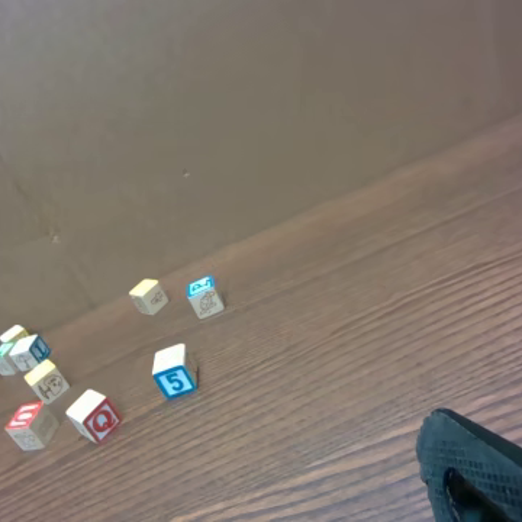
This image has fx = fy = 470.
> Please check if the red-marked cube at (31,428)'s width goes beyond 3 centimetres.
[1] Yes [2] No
[1] Yes
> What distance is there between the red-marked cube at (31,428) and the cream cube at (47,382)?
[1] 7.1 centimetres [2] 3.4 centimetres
[1] 7.1 centimetres
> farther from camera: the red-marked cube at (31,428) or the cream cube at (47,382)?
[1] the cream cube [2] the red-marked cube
[1] the cream cube
